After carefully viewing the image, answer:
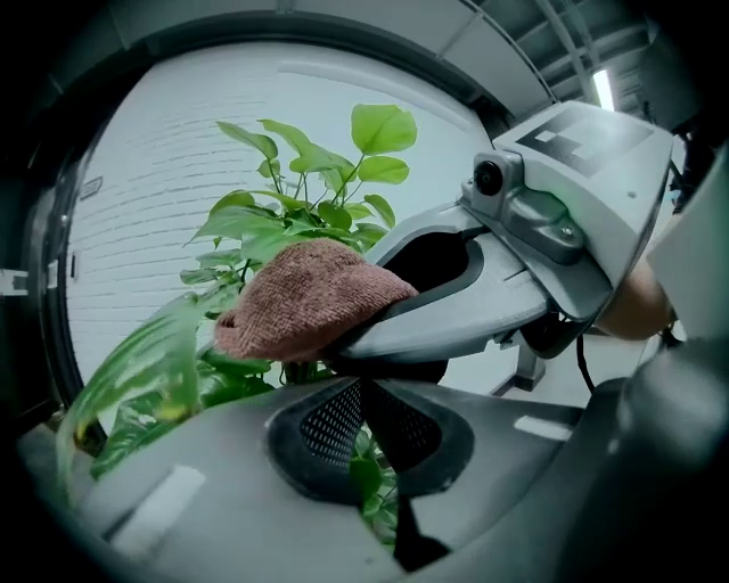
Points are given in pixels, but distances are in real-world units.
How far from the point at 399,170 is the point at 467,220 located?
0.324 metres

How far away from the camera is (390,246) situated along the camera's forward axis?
0.396 ft

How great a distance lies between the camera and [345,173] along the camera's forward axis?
31.5 centimetres

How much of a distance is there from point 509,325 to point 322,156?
0.369 m

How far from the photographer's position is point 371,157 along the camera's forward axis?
33.1cm

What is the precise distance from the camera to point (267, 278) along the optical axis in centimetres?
6.6

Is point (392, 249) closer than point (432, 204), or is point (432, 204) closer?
point (392, 249)

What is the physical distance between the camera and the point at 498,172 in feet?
0.241

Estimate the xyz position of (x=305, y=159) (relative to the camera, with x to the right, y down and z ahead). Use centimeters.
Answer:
(-9.6, -20.9, 23.1)

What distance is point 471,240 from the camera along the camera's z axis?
98mm

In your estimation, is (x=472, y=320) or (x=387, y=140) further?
(x=387, y=140)

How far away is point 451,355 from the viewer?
0.091m

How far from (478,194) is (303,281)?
12.1 centimetres

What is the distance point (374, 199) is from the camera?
15.15 inches

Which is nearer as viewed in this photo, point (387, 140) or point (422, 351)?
point (422, 351)

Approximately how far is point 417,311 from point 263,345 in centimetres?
7.6

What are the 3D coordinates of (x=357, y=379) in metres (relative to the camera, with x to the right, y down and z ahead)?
(-0.004, 0.046, 0.080)
